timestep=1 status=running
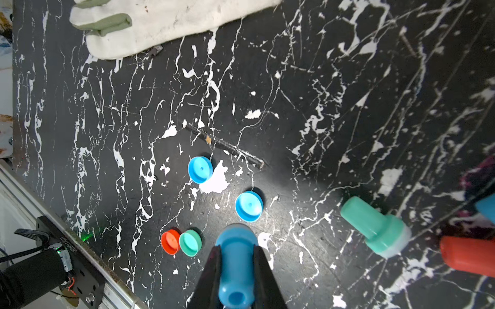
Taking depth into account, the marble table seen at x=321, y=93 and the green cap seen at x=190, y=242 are 7.7 inches apart.
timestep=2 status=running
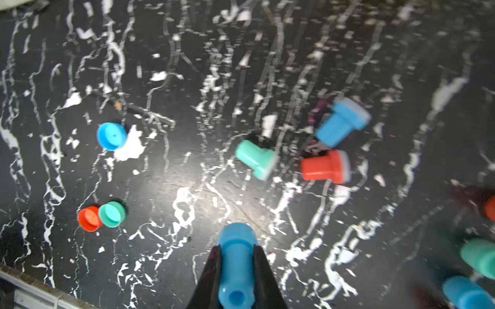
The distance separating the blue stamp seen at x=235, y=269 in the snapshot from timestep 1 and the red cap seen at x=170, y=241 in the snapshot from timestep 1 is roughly 6.6 inches.
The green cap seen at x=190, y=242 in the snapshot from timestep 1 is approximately 1.1 inches in width.
